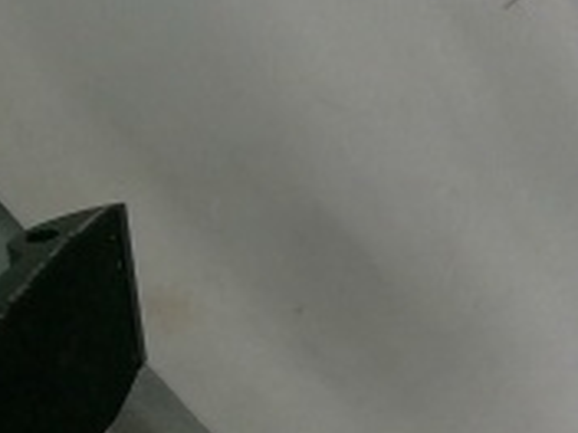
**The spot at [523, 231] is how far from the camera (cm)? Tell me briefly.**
In camera coordinates, the spot at [523, 231] has a depth of 13.6 centimeters.

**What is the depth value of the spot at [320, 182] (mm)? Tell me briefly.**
From the lens, the spot at [320, 182] is about 137 millimeters away.

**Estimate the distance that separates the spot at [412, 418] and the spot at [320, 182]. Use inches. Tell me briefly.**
Straight-line distance, the spot at [412, 418] to the spot at [320, 182]: 2.1 inches.

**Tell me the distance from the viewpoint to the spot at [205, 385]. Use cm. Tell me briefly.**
The distance between the lens and the spot at [205, 385] is 15.1 centimeters.

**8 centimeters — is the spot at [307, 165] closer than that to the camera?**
No

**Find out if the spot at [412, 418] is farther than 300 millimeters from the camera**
No

